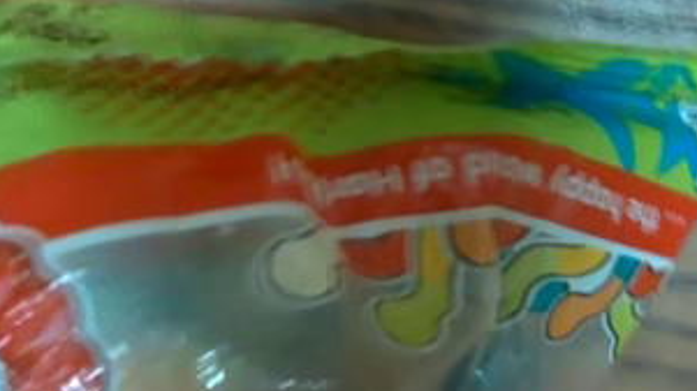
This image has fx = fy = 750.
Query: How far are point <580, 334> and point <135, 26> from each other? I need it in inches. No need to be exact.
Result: 3 in
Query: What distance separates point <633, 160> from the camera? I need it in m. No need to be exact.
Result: 0.10 m
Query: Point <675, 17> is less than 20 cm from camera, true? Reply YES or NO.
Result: YES
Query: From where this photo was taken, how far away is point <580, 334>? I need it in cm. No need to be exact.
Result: 11 cm
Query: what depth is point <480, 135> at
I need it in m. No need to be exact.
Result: 0.10 m
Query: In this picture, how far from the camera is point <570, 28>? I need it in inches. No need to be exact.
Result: 4 in
